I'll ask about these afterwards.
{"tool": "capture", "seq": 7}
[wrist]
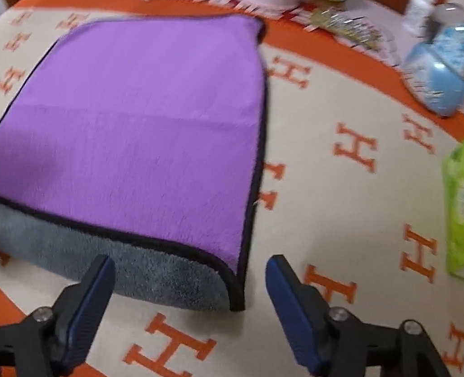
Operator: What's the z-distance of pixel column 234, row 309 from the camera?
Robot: 16.5 cm
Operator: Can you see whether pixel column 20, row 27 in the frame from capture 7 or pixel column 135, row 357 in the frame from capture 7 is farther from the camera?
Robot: pixel column 20, row 27 in the frame from capture 7
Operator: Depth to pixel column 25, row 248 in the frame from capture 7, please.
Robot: 15.9 cm
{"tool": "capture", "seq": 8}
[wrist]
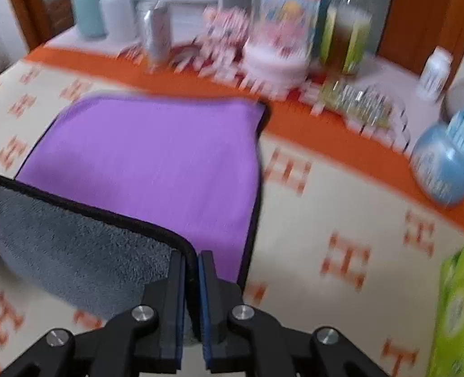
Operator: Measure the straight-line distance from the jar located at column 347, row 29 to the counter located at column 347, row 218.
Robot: 28.4 cm
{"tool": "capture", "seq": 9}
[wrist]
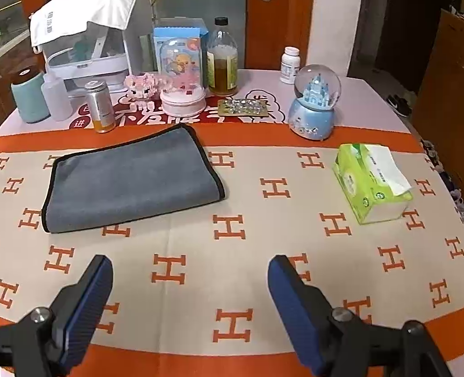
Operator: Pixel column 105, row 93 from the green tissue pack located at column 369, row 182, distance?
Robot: 52.3 cm
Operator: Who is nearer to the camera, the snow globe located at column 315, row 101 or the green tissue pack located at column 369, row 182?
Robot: the green tissue pack
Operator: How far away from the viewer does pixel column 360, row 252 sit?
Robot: 39.0 cm
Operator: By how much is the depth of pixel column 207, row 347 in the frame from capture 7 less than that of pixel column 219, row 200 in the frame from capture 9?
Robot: 28.1 cm
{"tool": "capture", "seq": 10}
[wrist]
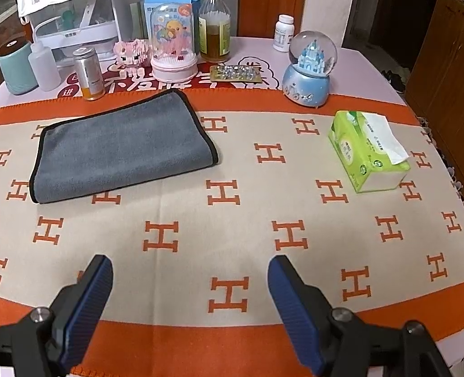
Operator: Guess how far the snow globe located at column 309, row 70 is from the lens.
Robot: 49.4 cm
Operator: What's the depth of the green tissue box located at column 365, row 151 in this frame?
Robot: 39.4 cm
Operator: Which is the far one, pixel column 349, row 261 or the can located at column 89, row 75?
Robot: the can located at column 89, row 75
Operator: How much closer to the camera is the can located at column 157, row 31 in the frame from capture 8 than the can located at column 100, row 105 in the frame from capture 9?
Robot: 16.2 cm
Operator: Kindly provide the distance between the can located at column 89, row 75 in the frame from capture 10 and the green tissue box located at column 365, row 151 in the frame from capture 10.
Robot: 52.7 cm
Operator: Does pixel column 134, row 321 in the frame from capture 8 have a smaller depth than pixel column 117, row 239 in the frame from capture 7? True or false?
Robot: true
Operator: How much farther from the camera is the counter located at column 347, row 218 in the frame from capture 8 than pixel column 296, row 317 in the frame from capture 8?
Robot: 5.7 cm
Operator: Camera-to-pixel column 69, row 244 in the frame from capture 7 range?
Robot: 16.3 cm
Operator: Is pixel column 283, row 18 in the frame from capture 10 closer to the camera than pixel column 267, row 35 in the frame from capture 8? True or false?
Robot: false
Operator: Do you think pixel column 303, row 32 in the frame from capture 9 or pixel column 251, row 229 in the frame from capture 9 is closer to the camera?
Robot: pixel column 251, row 229 in the frame from capture 9
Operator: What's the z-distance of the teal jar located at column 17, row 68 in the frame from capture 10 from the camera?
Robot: 47.0 cm
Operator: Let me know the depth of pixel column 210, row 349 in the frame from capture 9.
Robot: 29.1 cm
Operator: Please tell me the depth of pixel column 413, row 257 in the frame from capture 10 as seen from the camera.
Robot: 35.9 cm
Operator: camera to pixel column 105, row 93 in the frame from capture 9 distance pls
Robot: 50.4 cm
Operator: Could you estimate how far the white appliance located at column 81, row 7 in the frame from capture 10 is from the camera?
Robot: 48.5 cm
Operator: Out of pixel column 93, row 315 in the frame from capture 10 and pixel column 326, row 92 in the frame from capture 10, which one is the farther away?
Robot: pixel column 326, row 92 in the frame from capture 10
